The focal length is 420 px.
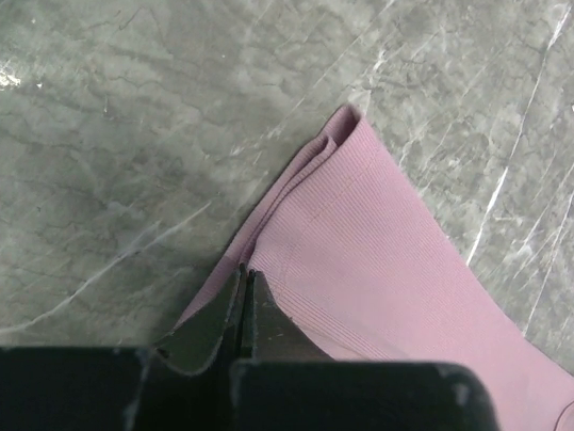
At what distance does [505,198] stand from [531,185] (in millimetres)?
31

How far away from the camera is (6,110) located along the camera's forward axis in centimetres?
12.4

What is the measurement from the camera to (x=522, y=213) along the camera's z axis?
0.974ft

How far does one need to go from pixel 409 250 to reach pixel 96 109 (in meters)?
0.166

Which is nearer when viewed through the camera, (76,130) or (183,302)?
(76,130)

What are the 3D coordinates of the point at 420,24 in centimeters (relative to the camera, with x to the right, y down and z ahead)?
(6.6, -9.4, 21.1)

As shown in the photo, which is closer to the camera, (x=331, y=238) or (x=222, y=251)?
(x=222, y=251)

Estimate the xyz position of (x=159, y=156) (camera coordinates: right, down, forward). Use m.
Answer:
(-0.047, -0.022, 0.153)

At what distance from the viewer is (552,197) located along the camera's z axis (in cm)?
31.5

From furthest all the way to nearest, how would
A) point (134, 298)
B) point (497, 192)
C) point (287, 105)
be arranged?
point (497, 192)
point (287, 105)
point (134, 298)

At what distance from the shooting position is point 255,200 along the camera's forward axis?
17.8cm

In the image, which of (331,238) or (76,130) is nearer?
(76,130)

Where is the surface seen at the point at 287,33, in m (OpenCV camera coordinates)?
(0.000, -0.074, 0.173)

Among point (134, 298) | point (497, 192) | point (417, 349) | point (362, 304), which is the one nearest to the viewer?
point (134, 298)

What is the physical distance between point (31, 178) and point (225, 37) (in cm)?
8.6

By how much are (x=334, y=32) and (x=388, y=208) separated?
0.086 metres

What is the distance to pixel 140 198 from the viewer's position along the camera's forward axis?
0.152 m

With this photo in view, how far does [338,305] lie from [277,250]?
0.047 m

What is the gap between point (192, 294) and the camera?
170 mm

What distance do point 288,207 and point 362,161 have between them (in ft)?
0.141

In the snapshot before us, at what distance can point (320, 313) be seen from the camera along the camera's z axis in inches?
7.90

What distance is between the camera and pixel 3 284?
132 mm

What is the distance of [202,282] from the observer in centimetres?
17.2
